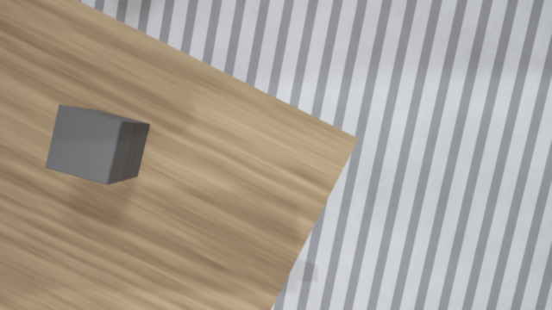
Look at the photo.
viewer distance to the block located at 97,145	112 millimetres
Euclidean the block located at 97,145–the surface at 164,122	29 millimetres
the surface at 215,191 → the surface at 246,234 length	23 millimetres
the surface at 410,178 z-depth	132 millimetres
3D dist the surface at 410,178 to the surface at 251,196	67 millimetres
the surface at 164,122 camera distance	135 millimetres
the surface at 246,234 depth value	136 millimetres
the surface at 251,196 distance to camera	135 millimetres
